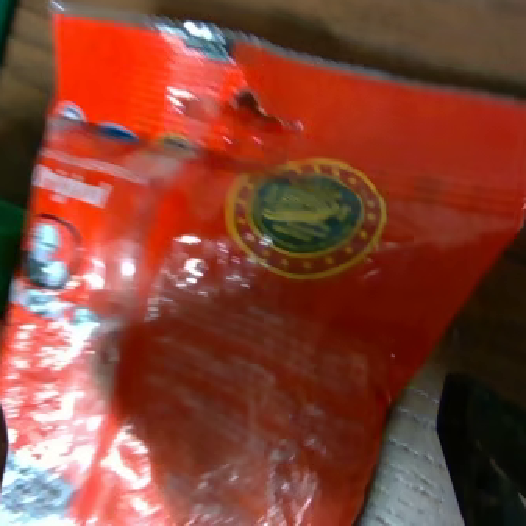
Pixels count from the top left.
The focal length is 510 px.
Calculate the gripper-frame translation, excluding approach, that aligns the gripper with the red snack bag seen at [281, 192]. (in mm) 14 mm to the right, then 39 mm up
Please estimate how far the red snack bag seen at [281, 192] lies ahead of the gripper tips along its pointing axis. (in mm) 22 mm
